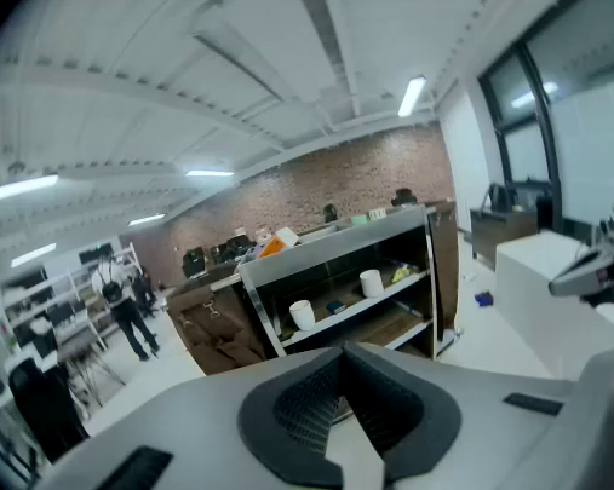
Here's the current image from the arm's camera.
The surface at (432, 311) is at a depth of 2.5 ft.
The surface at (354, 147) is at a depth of 11.8 ft.
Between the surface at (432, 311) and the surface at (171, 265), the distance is 22.4 ft.
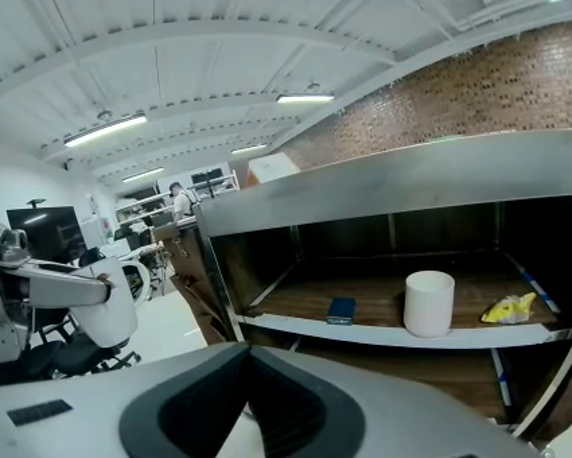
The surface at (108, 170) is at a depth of 11.8 ft.
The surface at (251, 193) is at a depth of 1.1 ft.
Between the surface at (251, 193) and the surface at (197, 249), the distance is 0.8 ft.
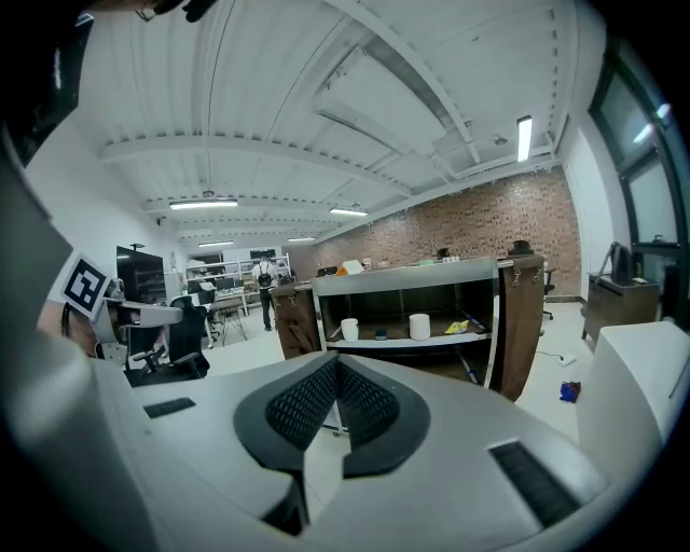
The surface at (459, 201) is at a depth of 9.7 ft.
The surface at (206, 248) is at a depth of 13.6 ft.
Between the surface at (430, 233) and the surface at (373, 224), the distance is 5.7 ft.
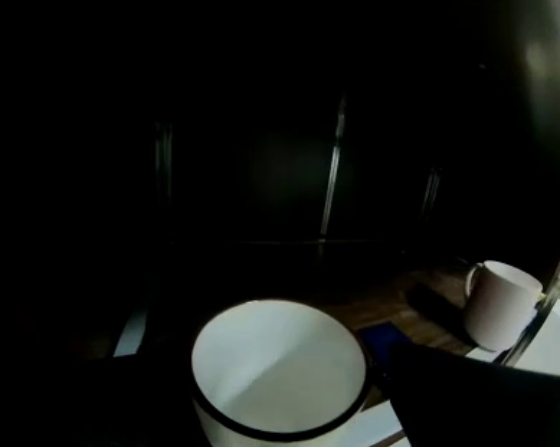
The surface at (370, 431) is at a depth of 0.4 ft.
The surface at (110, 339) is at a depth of 0.5 ft.
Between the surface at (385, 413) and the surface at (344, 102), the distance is 1.8 ft.
